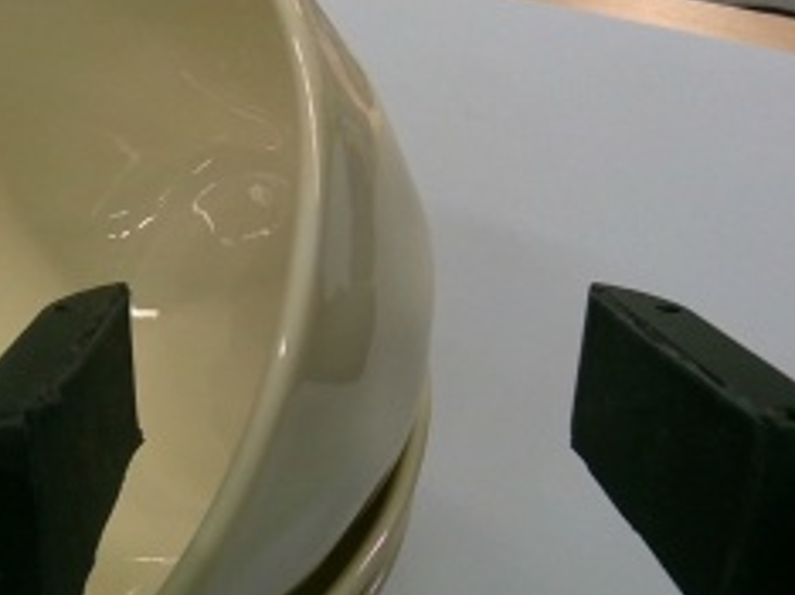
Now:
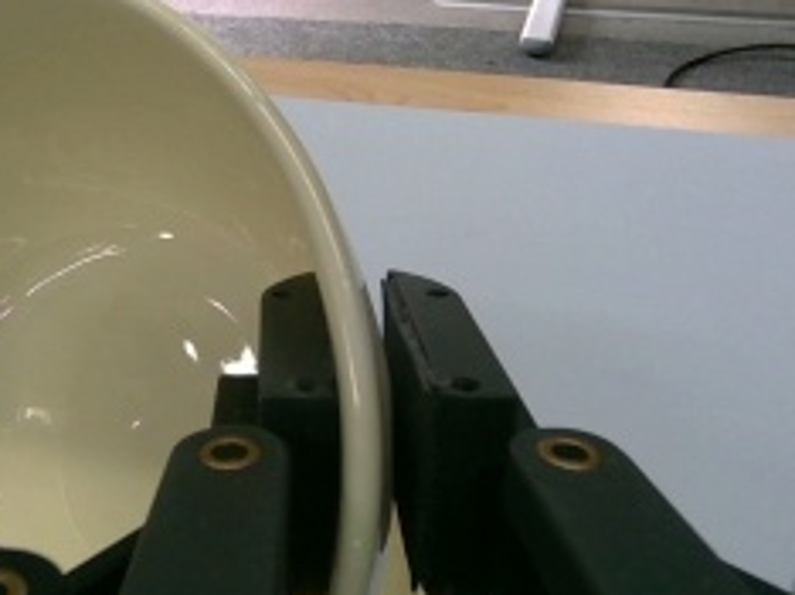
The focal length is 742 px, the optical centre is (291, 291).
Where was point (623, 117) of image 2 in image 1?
[641, 19]
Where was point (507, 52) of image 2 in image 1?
out of view
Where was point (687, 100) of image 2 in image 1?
[709, 12]
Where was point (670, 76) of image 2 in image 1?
hidden
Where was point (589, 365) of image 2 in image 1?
[582, 262]
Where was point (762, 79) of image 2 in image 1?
hidden
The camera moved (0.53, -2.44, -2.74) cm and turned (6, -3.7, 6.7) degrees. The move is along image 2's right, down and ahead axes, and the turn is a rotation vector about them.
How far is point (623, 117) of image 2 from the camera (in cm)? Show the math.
In image 1: (641, 19)
Lens distortion: small
Without the rotation = (641, 19) rotated by (-6, 3.7, -6.7) degrees = (658, 56)
Parallax in y = 56 - 117 = -61 px
Pixels from centre = 56 - 291 = -235 px
Depth = (focal length × move down - pixels from centre × move ahead) / parallax = (742 × (-2.44) - (-235) × (-2.74)) / (-61) = (-1810.48 - 643.9) / (-61) = -2454.38 / (-61) = 40.2 cm
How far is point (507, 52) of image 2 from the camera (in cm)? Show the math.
In image 1: out of view, so can't triangulate
Estimated depth ≈ 163.1 cm
